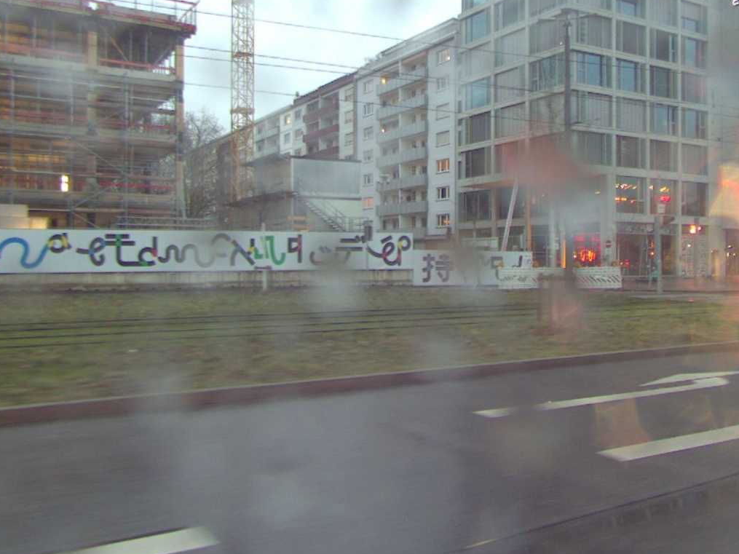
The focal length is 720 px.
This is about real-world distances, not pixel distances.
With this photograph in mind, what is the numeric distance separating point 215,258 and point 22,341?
2559cm

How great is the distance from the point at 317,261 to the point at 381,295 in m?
16.2

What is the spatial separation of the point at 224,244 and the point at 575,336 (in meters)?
28.4

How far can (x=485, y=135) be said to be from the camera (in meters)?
65.5

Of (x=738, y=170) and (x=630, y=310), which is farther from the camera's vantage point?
(x=738, y=170)

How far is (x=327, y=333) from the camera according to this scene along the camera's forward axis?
13.3m

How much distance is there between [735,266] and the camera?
6927cm

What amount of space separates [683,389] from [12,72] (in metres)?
44.2

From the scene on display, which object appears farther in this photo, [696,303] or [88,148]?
[88,148]

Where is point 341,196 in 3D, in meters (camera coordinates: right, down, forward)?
(-2.23, -6.02, 55.06)

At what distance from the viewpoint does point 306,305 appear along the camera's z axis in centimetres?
1995

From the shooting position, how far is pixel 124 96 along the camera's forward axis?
4889cm

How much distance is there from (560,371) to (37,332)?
372 inches

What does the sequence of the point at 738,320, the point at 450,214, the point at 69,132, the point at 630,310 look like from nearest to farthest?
the point at 738,320
the point at 630,310
the point at 69,132
the point at 450,214

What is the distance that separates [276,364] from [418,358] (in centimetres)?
174

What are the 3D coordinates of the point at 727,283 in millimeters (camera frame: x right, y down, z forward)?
(14735, 229, 30030)

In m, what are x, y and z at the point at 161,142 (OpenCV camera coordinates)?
(-13.03, -8.10, 44.15)

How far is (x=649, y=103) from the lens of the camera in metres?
62.2

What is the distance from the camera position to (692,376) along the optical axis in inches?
328

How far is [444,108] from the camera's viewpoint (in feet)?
256

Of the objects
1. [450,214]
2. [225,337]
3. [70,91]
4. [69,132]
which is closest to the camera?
[225,337]

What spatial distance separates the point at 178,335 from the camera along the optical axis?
498 inches

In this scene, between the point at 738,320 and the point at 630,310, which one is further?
the point at 630,310
